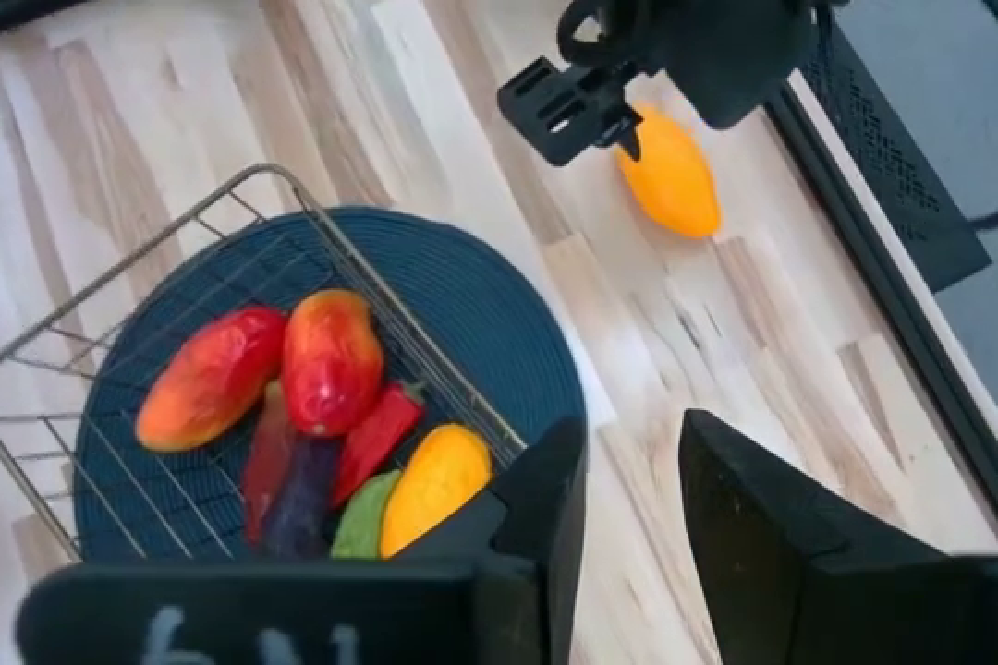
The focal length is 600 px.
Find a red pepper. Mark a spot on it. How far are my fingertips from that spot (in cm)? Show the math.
Where the fingertips would meet: at (636, 438), depth ~ 10.9 cm
Red pepper: at (398, 409), depth ~ 42.1 cm
Forward = object depth - fingertip depth = 42.1 - 10.9 = 31.2 cm
Right of the fingertips ~ -13.8 cm
Down from the fingertips ~ 3.3 cm
Straight-line distance = sqrt(forward**2 + right**2 + down**2) = sqrt(31.2**2 + (-13.8)**2 + 3.3**2) = 34.3 cm
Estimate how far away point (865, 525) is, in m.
0.065
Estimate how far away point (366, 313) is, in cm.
43.3
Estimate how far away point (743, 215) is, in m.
0.493
